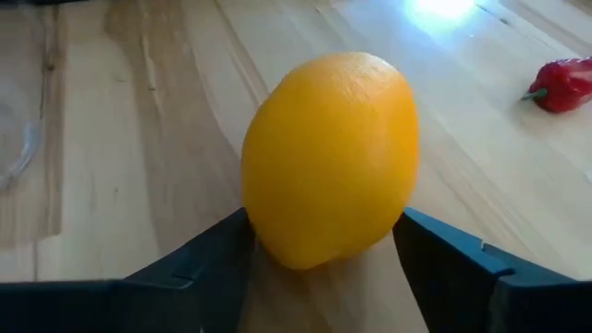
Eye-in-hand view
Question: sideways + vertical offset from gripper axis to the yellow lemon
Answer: left 4 millimetres, up 31 millimetres

